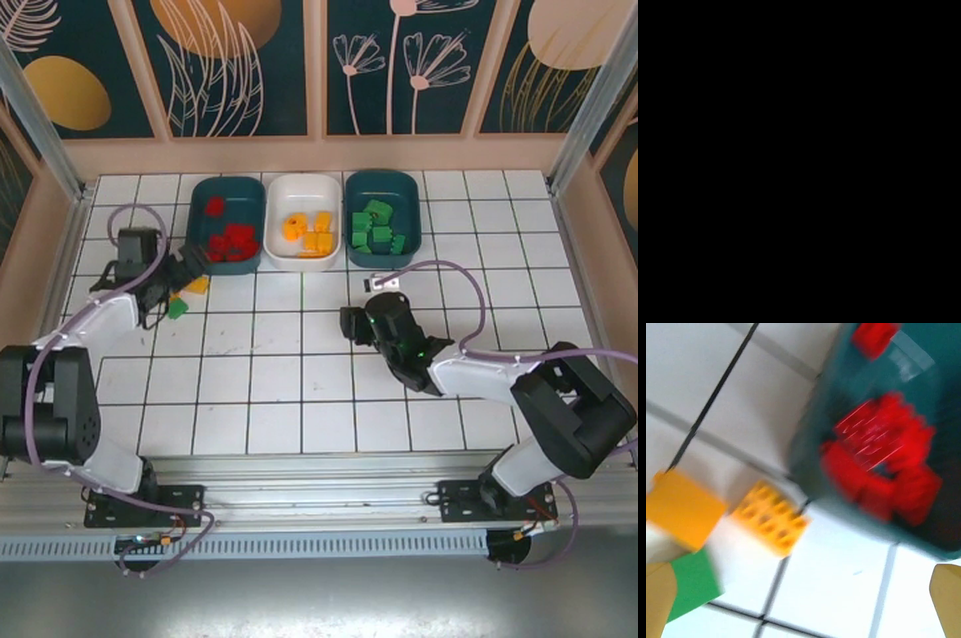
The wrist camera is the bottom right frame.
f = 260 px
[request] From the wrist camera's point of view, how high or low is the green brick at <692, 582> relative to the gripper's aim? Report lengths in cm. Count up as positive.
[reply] -4.9
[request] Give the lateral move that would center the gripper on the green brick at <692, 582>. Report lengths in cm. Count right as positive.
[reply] -6.5
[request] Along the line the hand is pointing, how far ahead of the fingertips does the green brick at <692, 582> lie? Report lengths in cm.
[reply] 4.1
